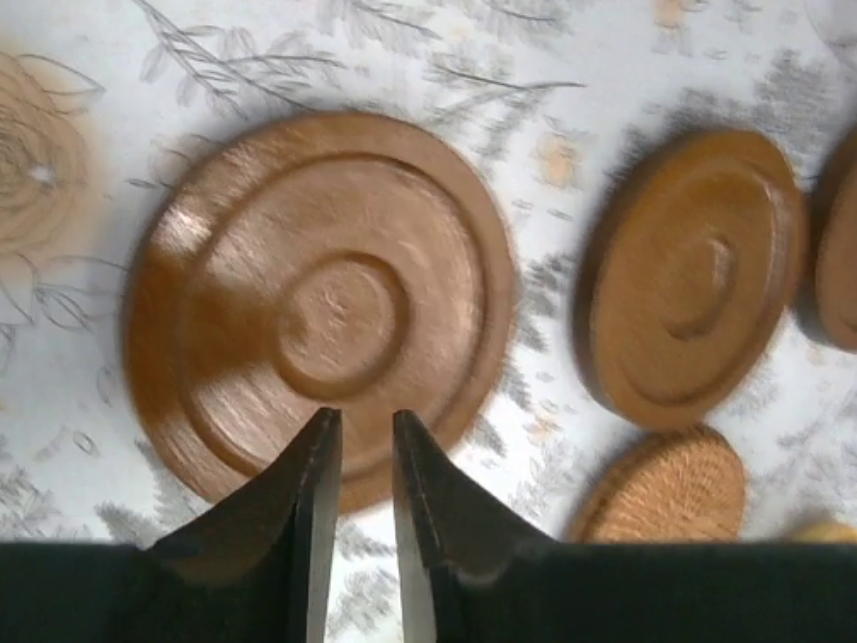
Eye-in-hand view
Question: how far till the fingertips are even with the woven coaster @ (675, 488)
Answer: 3.7 centimetres

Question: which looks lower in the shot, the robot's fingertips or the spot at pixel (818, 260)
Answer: The robot's fingertips

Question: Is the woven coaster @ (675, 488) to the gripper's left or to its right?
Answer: Right

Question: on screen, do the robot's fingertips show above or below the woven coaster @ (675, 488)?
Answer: Above

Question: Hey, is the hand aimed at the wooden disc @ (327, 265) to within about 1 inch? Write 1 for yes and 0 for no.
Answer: 1

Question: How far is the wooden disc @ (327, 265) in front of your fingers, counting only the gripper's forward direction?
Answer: 3.8 centimetres

